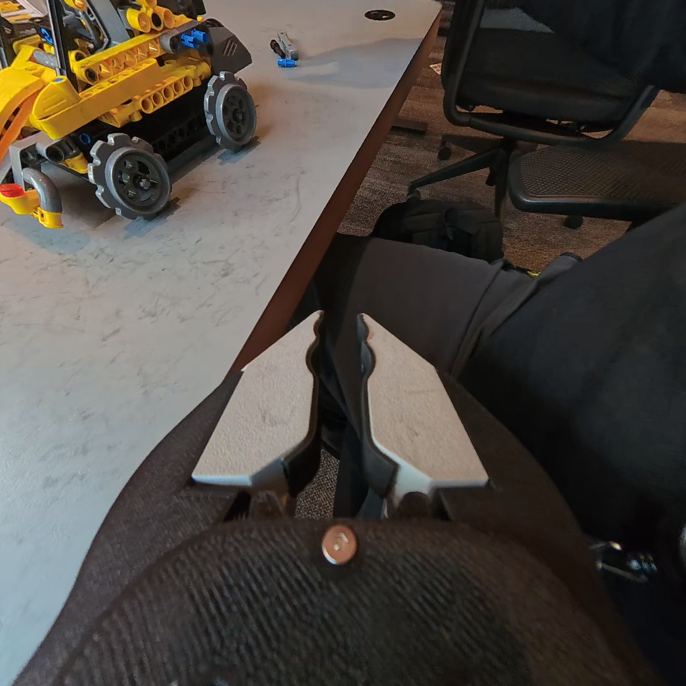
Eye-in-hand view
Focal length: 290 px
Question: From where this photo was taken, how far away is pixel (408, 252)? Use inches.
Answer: 11.8in

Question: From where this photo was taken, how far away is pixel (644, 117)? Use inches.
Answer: 60.4in

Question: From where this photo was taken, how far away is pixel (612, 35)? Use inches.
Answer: 8.7in

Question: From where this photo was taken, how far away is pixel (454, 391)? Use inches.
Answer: 3.4in

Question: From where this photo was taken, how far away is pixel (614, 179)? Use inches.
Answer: 9.7in

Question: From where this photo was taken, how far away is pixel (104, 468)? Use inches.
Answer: 4.1in

